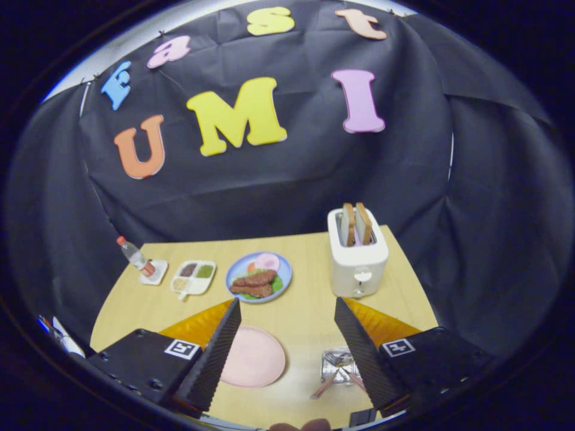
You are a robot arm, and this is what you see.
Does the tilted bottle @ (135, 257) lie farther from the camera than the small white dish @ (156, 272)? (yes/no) no
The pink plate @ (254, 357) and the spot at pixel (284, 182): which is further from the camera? the spot at pixel (284, 182)
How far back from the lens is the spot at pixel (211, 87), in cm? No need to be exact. 54 centimeters
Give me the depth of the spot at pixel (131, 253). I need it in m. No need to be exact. 0.48 meters
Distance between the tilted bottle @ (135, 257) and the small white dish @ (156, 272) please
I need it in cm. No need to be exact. 12 centimeters
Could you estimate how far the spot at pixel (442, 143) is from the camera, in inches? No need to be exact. 22 inches
